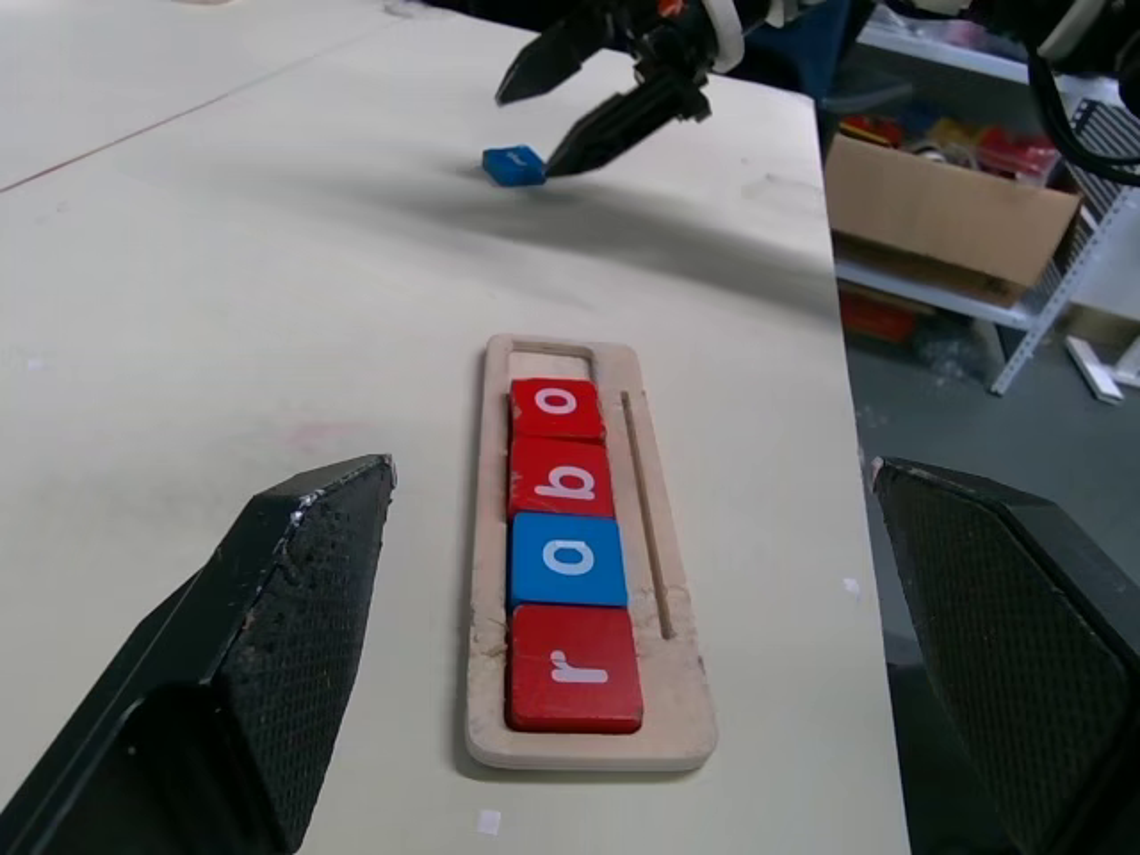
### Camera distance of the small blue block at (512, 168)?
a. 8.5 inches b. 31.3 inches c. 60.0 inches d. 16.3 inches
d

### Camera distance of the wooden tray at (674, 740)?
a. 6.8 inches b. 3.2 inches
a

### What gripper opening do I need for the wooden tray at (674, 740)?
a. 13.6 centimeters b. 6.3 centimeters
b

